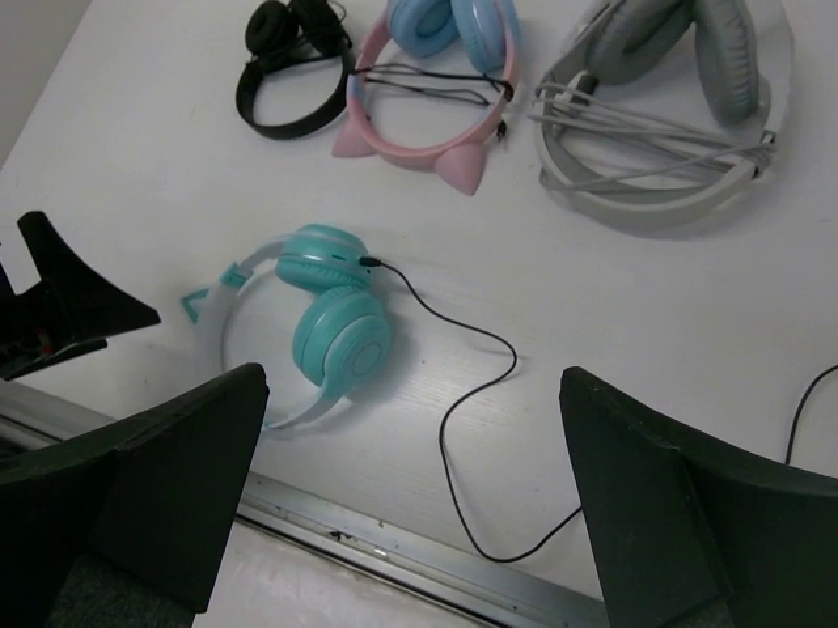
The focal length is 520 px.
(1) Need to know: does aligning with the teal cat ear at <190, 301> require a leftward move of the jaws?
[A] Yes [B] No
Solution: A
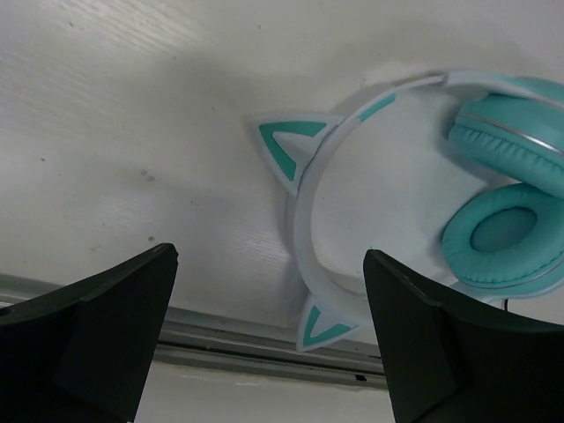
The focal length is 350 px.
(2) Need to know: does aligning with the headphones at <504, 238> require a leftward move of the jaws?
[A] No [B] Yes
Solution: A
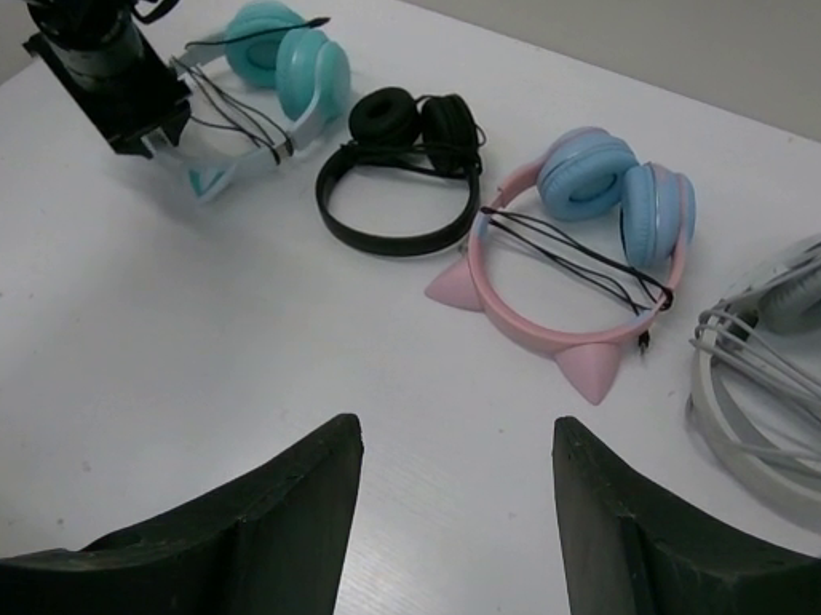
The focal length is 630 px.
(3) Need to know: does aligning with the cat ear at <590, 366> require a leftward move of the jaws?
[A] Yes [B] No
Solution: B
